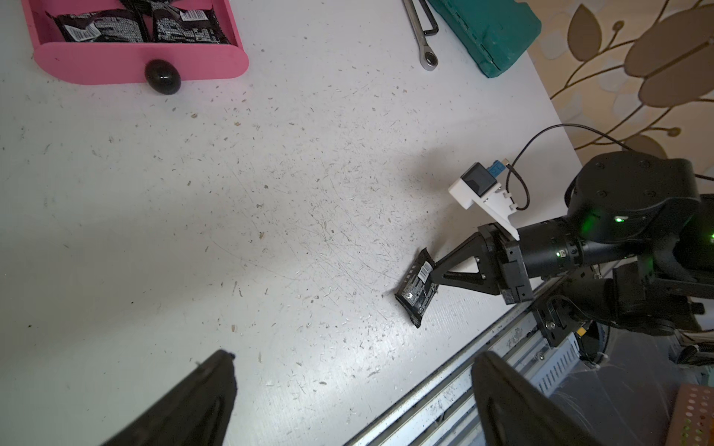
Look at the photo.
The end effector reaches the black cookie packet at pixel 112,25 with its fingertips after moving twenty-four centimetres to the left, fourteen centimetres up and twenty-three centimetres forward.
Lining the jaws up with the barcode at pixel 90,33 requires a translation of twenty-five centimetres to the left and thirteen centimetres up.
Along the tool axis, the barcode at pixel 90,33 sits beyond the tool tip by twenty-three centimetres.
